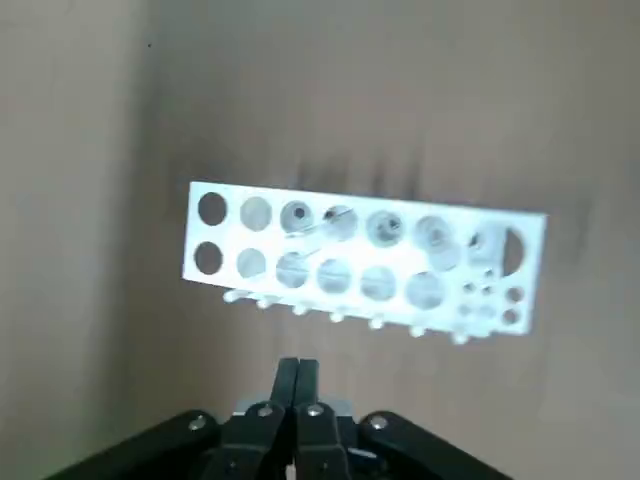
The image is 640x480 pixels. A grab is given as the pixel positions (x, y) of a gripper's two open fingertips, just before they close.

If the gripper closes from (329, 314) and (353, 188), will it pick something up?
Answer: Yes

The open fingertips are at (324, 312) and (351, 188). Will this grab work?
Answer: Yes

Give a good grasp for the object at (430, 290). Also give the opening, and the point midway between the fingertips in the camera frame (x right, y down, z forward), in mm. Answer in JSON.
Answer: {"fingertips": [[342, 315], [356, 187]], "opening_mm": 90, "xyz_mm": [20, 7, 271]}

